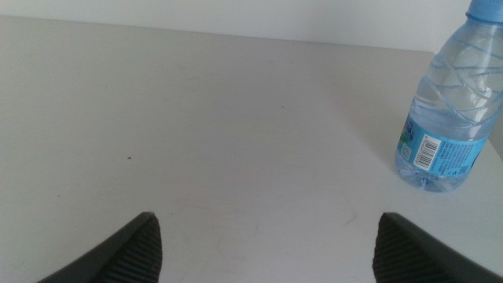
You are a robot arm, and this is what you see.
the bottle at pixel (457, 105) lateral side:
right
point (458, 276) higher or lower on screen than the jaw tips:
lower
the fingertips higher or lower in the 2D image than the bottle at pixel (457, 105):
lower
